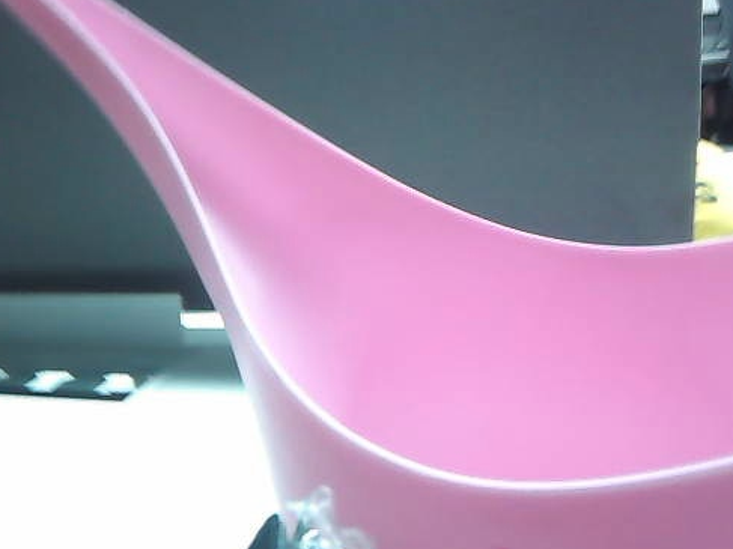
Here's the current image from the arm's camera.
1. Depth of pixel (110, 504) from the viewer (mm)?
414 mm
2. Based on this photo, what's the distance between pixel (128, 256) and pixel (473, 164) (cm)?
34.5 cm
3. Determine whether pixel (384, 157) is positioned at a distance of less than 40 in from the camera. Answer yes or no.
yes
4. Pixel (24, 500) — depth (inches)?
16.7 in
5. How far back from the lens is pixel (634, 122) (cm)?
43.9 cm
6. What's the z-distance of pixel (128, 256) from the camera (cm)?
63.9 cm
